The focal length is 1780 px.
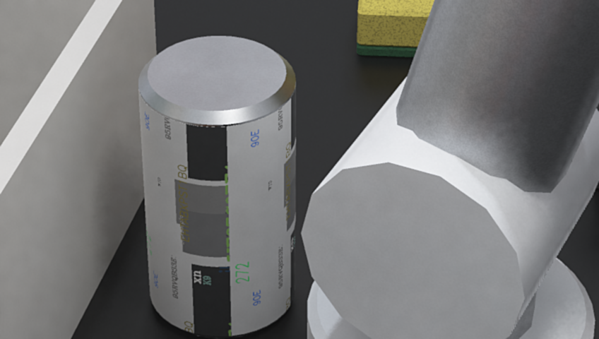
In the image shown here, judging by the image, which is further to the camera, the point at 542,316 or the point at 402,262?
the point at 542,316

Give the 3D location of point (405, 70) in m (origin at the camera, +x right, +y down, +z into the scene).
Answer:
(0.058, -0.054, 0.974)

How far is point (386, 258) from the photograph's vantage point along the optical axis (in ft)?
2.275

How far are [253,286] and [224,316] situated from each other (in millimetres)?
19

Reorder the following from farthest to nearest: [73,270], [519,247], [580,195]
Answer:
[73,270] → [580,195] → [519,247]

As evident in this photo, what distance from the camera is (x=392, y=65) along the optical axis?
97.8 centimetres

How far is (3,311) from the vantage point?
27.64 inches

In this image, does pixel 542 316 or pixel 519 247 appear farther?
pixel 542 316

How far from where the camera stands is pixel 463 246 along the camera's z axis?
673 mm

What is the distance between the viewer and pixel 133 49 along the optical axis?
0.826 metres

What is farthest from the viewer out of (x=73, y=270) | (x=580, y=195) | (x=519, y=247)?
(x=73, y=270)

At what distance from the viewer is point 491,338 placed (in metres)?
0.692

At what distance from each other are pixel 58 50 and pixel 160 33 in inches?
5.79

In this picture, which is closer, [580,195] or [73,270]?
[580,195]

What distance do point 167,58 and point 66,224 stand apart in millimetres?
84

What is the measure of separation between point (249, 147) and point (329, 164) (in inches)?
6.84

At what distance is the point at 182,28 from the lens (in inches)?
39.67

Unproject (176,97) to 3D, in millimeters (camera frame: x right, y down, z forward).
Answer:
(-50, -29, 730)

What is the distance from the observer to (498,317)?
684mm

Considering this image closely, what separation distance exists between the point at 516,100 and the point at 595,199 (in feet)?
0.804

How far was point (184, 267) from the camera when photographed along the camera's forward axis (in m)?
0.769

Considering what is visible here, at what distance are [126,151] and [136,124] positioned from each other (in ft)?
0.055

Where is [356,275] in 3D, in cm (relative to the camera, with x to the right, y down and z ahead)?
(2.2, 4.2, 70.6)
